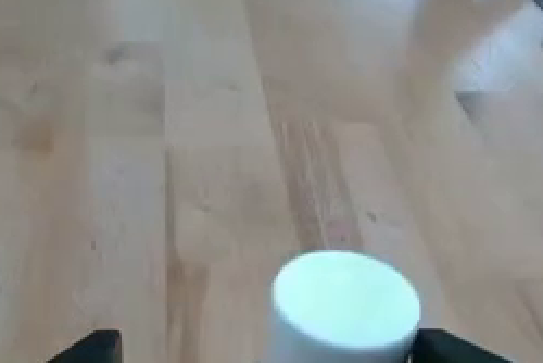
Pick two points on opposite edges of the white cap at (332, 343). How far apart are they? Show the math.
Physical span ≈ 2.0 cm
Opposite edges: (272, 328), (405, 362)
Apparent span = √((405 − 272)² + (362 − 328)²) = 137 px
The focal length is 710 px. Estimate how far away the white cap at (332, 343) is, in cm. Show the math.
Depth = focal length × physical span ÷ apparent span = 710 × 2.0 ÷ 137 = 10.4 cm
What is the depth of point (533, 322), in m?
0.227
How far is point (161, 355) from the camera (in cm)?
20.9
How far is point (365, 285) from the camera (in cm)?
10.9
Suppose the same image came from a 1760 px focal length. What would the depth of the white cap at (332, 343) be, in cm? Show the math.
Depth = focal length × physical span ÷ apparent span = 1760 × 2.0 ÷ 137 = 25.7 cm
